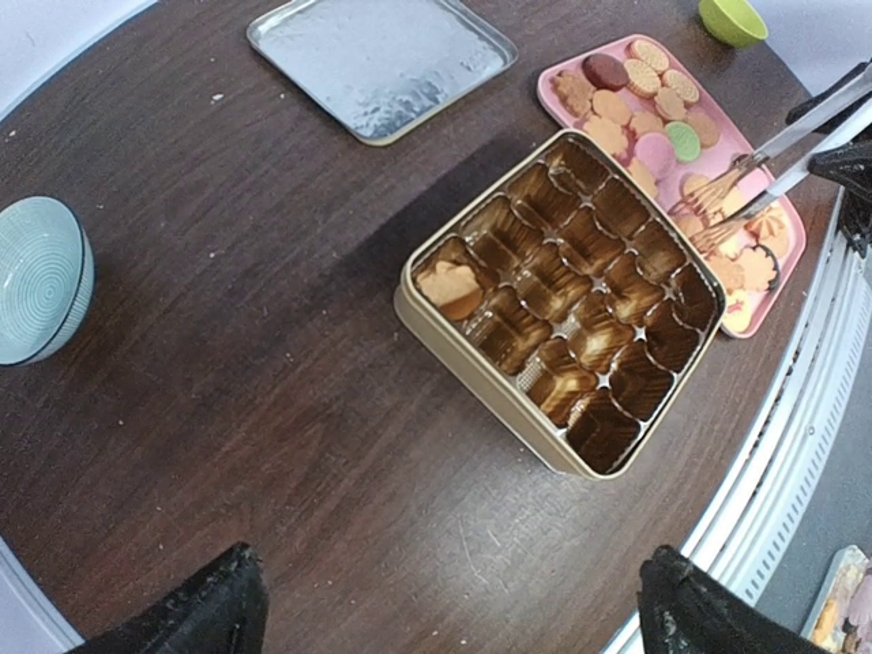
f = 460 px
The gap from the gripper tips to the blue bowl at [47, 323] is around 27.5 cm.
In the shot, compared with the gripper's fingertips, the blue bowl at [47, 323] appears higher.
